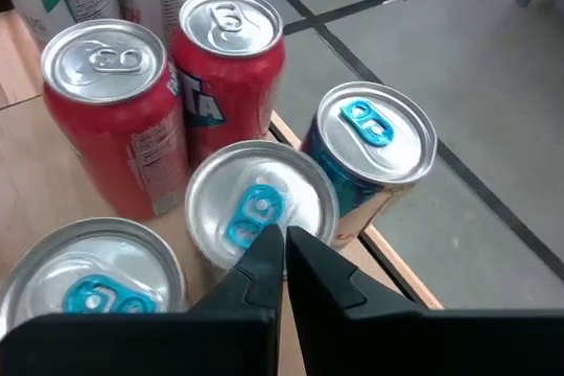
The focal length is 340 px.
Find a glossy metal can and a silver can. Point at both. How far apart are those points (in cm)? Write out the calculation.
Glossy metal can: pixel (370, 142), depth ≈ 13.5 cm
Silver can: pixel (258, 186), depth ≈ 11.8 cm
Difference across the image ≈ 4.8 cm
Depth difference = 13.5 − 11.8 = 1.7 cm
Distance = √(difference across the image² + depth difference²) = √(4.8² + 1.7²) = 5.1 cm
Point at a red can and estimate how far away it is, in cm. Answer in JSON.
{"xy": [112, 98], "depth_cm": 14.4}
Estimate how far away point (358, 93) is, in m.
0.147
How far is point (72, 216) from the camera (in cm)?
24.1
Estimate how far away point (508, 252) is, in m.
1.267
